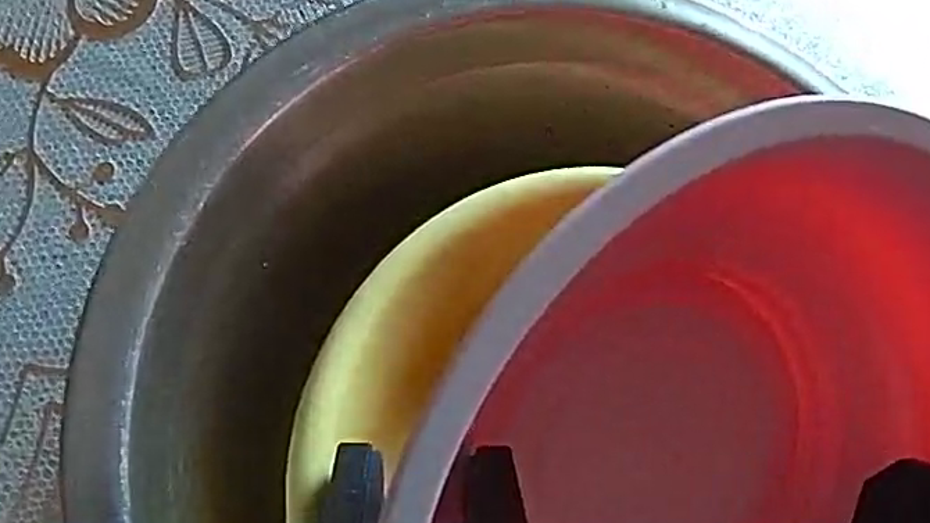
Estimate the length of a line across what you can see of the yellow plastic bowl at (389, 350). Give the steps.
Actual size ≈ 6.7 cm
Edges: (286, 497), (531, 173)
Apparent size = √((531 - 286)² + (497 - 173)²) = 406 px
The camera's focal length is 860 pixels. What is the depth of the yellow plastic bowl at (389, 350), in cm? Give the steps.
Distance from the camera = focal length · actual size / apparent size = 860 · 6.7 / 406 = 14.2 cm
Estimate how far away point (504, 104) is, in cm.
15.9
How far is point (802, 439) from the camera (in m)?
0.145
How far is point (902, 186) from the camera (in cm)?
11.5
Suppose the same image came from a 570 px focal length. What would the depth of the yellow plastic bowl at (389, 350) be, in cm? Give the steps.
Distance from the camera = focal length · actual size / apparent size = 570 · 6.7 / 406 = 9.4 cm
